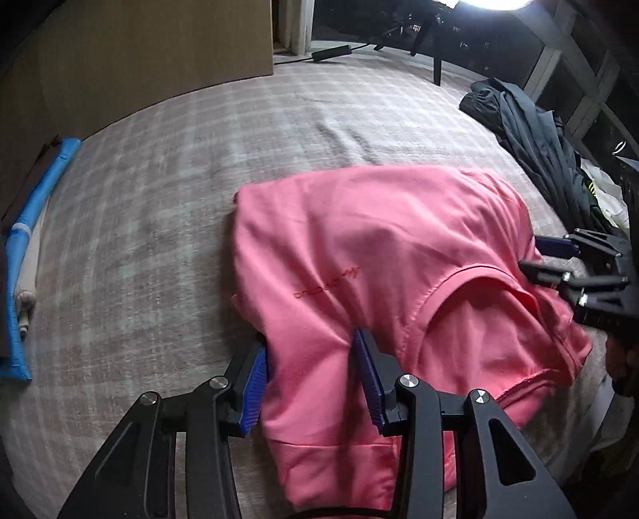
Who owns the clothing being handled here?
The photo doesn't show who owns it, so I can't tell.

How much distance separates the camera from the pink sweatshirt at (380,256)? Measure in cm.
12.2 cm

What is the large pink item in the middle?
A pink garment, likely a sweatshirt

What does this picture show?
Black robotic grippers, some with blue pads, are reaching toward a pink garment lying on a checkered cloth surface, with other dark fabric items around the edges.

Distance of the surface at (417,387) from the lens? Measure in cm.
7.2 cm

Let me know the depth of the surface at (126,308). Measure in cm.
12.7 cm

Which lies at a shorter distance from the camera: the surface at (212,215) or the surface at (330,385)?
The surface at (330,385)

